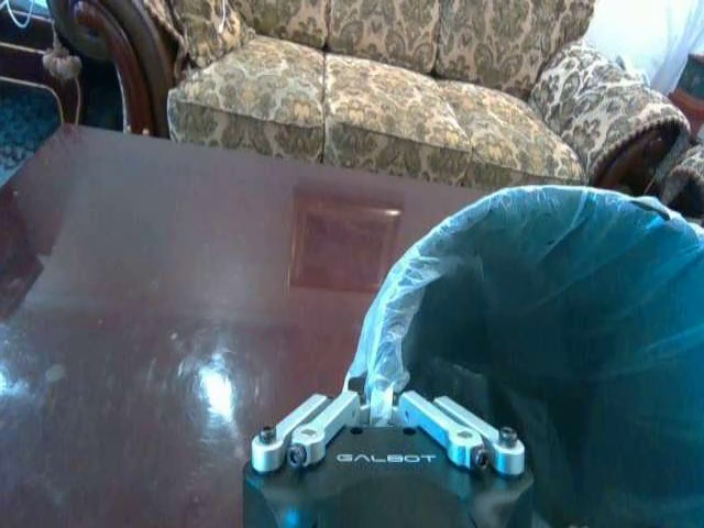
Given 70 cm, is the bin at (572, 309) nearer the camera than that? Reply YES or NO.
YES.
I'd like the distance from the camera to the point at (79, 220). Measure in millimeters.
607 mm.
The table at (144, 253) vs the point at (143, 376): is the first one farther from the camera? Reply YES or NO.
YES.
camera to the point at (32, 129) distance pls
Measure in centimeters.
134.5 cm.
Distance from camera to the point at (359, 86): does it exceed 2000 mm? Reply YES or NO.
NO.
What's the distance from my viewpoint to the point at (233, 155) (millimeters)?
844 mm.
